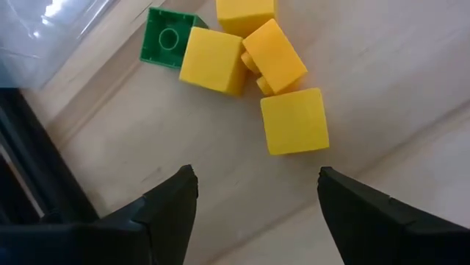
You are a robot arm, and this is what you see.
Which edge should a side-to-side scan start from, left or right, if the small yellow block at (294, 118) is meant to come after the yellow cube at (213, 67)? Left
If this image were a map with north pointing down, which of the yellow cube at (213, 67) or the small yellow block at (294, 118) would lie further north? The small yellow block
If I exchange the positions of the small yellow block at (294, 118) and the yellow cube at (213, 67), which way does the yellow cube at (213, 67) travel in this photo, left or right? Right
